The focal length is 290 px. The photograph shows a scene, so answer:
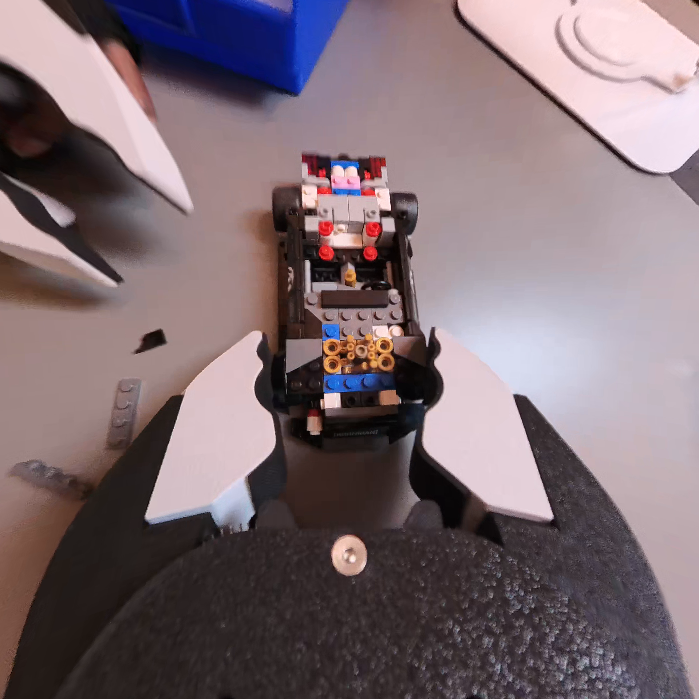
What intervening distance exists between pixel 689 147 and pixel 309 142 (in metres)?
0.293

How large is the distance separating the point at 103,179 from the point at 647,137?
0.383 m

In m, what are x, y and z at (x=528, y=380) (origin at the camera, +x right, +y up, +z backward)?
(0.103, -0.018, -0.168)

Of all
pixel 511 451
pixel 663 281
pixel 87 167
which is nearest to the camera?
pixel 511 451

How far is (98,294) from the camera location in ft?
0.508

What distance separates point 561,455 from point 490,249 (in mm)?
154

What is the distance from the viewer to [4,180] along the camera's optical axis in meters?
0.111

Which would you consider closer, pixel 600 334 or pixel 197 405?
pixel 197 405

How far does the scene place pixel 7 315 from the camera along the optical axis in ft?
0.482

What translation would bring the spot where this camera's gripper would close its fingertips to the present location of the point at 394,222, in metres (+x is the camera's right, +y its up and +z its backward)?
(0.023, 0.057, -0.007)

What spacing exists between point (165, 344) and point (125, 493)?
0.349ft

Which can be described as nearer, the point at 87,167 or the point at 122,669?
the point at 122,669

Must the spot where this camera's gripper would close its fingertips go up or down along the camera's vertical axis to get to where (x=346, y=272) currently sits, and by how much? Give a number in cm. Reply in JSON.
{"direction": "up", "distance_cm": 3.2}

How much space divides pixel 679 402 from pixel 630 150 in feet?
0.612

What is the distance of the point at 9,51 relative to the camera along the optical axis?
95mm

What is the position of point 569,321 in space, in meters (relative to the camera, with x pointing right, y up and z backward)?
(0.136, 0.017, -0.181)

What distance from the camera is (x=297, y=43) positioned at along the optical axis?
6.46 inches

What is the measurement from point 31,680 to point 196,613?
2.2 centimetres

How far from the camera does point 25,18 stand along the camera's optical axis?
0.307ft

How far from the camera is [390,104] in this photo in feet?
0.693

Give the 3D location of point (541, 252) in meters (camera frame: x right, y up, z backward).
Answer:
(0.126, 0.064, -0.192)

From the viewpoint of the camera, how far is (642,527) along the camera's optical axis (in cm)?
15.3

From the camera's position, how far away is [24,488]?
0.424 feet

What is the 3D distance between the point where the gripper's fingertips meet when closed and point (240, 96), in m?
0.187

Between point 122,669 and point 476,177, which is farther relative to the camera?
point 476,177

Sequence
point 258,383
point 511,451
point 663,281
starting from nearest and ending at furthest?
point 511,451
point 258,383
point 663,281

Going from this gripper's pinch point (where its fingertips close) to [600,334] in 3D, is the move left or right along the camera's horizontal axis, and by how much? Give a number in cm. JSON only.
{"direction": "right", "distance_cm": 15.5}
